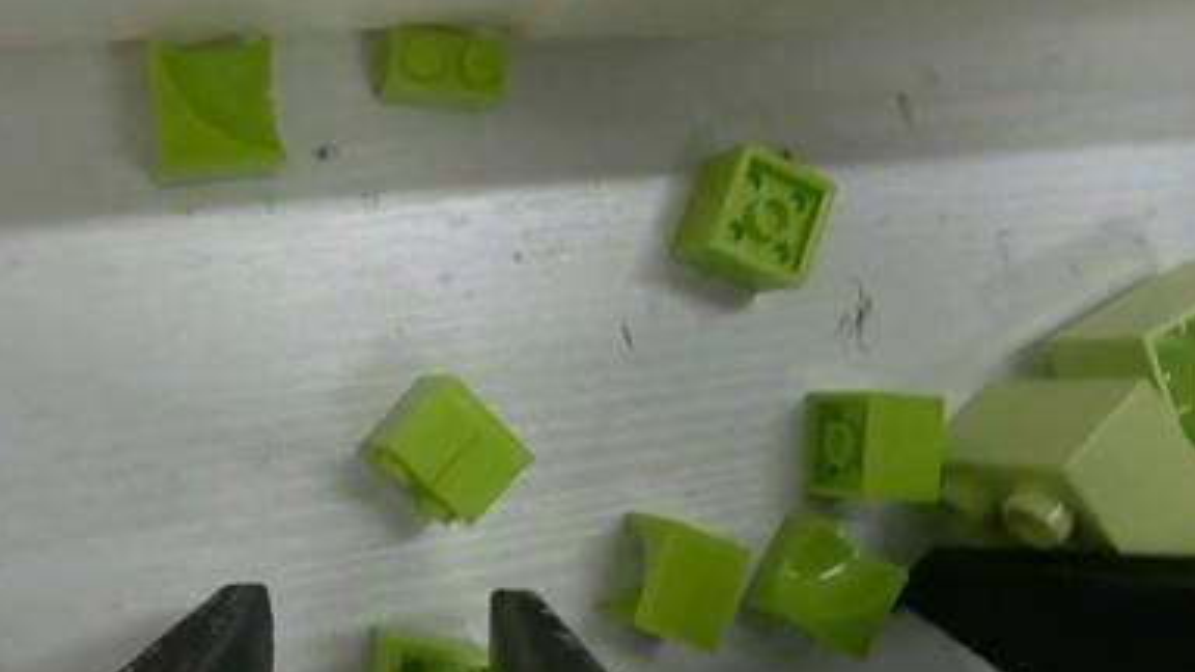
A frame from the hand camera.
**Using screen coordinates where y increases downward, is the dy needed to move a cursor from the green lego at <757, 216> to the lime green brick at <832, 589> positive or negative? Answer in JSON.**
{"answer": "positive"}

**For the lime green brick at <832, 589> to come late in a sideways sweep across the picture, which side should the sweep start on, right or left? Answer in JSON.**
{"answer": "left"}

